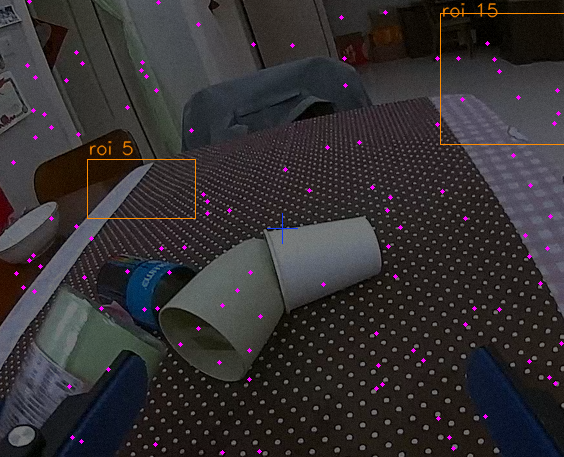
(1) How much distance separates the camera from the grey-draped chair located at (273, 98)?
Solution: 1013 mm from the camera.
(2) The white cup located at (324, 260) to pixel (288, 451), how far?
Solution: I'd say 150 mm.
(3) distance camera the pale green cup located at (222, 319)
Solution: It's roughly 266 mm from the lens.
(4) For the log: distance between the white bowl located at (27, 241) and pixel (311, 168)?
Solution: roughly 523 mm
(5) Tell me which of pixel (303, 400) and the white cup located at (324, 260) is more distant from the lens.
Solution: It's the white cup located at (324, 260).
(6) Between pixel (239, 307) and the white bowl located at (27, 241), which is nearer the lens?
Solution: Should be pixel (239, 307).
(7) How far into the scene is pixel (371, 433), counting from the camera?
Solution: Around 225 mm.
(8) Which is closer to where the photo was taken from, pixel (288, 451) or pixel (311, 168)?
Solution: It's pixel (288, 451).
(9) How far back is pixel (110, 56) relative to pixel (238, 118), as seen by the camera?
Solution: Pixel (110, 56) sits 1188 mm further back.
